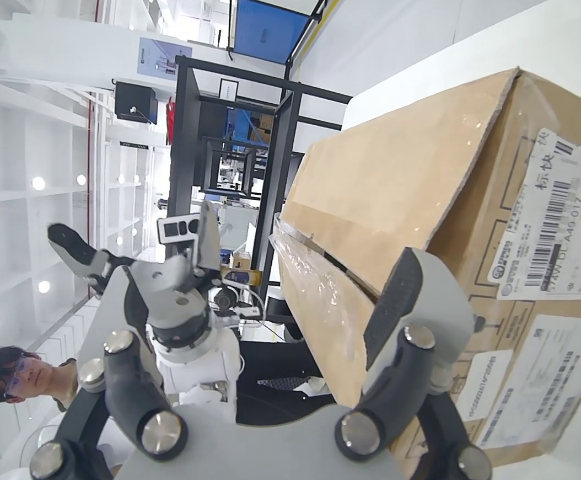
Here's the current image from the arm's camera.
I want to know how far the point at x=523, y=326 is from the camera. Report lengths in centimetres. 14.8 cm
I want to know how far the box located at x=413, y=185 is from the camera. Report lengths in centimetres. 14.8 cm
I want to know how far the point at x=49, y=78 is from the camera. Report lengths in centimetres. 291.8 cm
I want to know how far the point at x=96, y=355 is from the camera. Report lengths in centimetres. 7.2 cm
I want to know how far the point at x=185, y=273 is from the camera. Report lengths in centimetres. 23.1 cm
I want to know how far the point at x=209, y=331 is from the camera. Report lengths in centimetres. 29.2 cm
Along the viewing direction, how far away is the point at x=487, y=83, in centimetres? 12.0 cm
